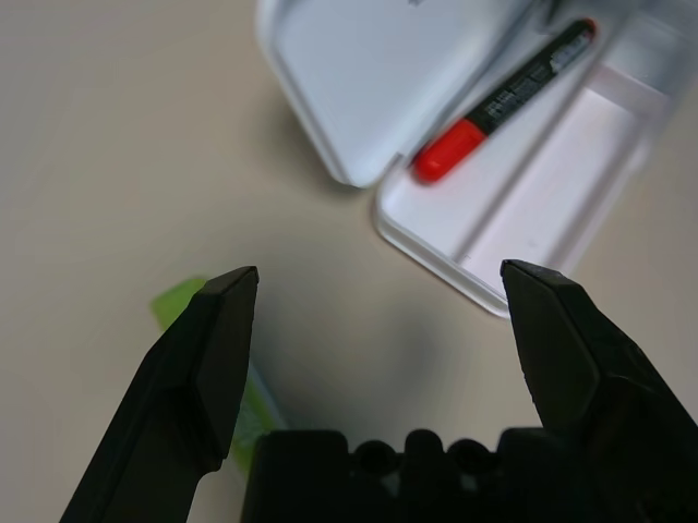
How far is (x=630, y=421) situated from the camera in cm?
7.1

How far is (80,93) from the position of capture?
21.4 cm

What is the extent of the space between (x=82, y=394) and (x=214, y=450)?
0.388 feet

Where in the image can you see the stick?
(180, 306)

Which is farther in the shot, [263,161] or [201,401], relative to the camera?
[263,161]

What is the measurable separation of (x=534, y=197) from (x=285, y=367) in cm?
14.1

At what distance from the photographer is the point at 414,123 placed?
20.1 centimetres

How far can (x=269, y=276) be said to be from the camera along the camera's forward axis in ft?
0.627

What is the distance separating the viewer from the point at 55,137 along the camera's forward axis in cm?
20.6

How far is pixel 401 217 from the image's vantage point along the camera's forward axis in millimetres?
199

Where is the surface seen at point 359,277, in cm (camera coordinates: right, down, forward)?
(0.4, 0.6, 19.2)

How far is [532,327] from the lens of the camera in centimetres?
10.1

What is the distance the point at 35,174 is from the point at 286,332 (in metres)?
0.141

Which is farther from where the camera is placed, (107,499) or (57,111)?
(57,111)

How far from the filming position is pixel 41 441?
166 mm

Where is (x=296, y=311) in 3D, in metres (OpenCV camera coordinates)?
(-0.023, 0.021, 0.187)

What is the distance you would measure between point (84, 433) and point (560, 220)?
225 millimetres

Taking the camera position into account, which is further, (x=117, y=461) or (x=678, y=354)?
(x=678, y=354)
